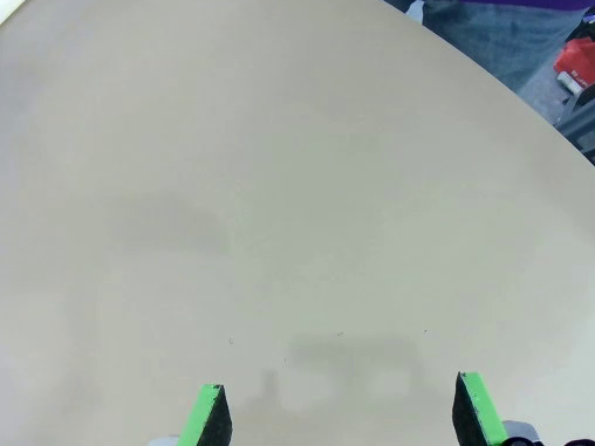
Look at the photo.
Input: Say the depth of the spot at pixel (579, 437). A rough figure will do. Tell me briefly.
Output: That's 241 millimeters.
Input: please estimate depth for the spot at pixel (455, 316)
A rough figure will do. Tell me briefly.
Output: 261 millimeters.
Input: the depth at the spot at pixel (152, 290)? A rough figure will do. Tell me briefly.
Output: Approximately 258 millimeters.
